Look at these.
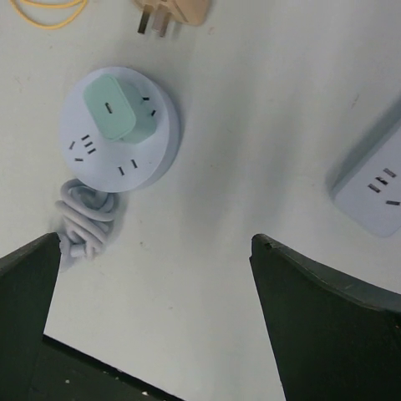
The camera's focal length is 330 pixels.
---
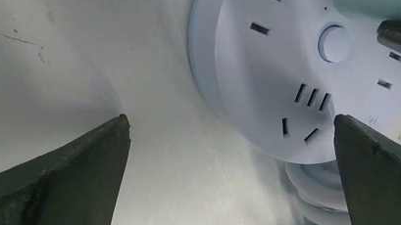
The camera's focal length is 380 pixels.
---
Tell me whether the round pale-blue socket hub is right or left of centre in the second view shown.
Right.
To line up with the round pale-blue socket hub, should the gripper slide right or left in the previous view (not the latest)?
Left.
